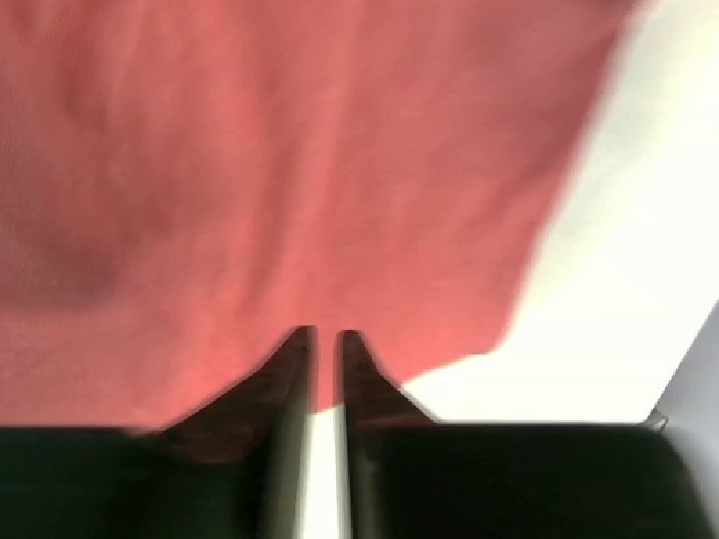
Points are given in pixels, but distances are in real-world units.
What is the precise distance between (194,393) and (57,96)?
114 millimetres

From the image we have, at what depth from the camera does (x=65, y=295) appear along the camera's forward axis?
0.507 feet

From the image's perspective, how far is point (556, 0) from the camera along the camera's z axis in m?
0.21

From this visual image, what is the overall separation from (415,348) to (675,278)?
0.38m

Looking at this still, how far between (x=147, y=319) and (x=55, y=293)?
0.100 feet

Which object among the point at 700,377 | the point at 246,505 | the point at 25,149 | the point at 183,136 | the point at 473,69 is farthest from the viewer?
the point at 700,377

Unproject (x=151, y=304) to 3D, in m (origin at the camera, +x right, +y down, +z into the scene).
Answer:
(-0.068, 0.012, 0.175)

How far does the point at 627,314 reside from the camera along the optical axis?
1.595ft

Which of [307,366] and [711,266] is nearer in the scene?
[307,366]

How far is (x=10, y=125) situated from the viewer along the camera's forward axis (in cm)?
13.2

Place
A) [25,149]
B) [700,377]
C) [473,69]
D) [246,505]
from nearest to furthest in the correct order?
[246,505], [25,149], [473,69], [700,377]

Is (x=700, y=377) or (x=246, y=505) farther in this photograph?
(x=700, y=377)

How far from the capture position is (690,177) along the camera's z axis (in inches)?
16.73

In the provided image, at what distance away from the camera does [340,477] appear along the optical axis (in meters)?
0.33

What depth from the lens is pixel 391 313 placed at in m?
0.24

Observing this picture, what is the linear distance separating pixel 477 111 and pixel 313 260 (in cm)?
8.8

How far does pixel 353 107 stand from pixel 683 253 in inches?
17.27

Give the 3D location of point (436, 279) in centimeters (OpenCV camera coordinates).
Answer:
(3.5, 0.5, 25.1)

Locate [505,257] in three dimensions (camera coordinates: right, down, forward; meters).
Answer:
(0.072, -0.006, 0.270)

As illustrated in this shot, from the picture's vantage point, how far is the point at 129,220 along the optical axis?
0.16 metres

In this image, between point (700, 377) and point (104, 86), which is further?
point (700, 377)

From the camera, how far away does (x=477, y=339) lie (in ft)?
0.96
